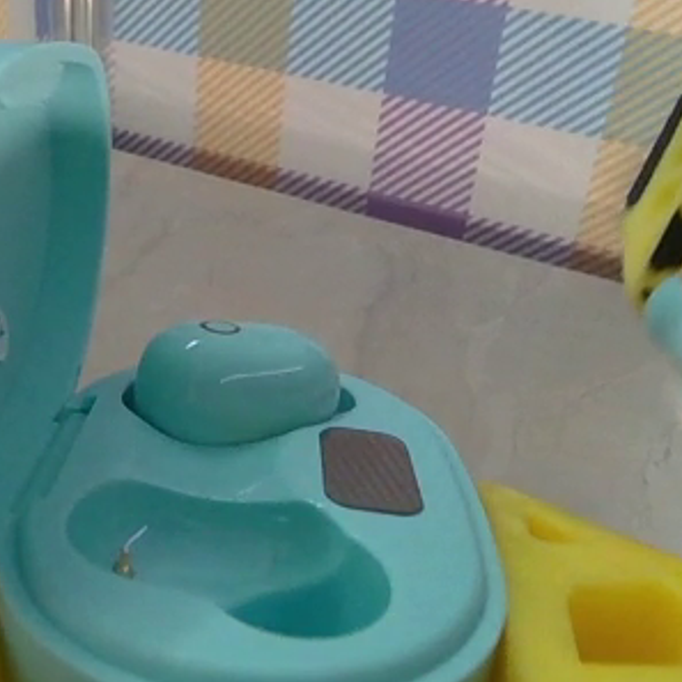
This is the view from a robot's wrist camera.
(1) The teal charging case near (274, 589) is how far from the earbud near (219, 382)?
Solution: 2.2 centimeters
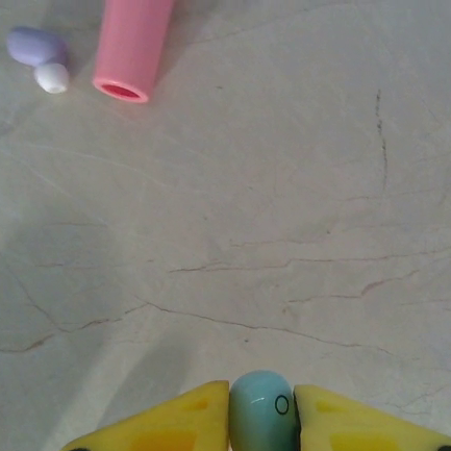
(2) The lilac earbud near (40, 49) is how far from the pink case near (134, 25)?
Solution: 4.0 centimeters
